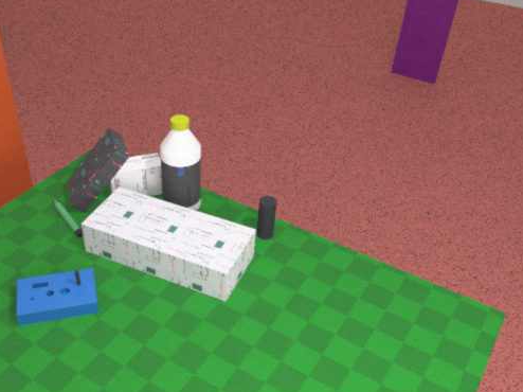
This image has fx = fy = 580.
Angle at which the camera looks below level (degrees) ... 37
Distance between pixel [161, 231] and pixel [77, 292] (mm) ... 157
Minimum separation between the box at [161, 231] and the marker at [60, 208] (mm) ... 23
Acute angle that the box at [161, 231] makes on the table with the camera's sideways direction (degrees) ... 22
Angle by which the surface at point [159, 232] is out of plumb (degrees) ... 90
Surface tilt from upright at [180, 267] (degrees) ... 0
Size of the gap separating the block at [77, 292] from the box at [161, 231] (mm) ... 46
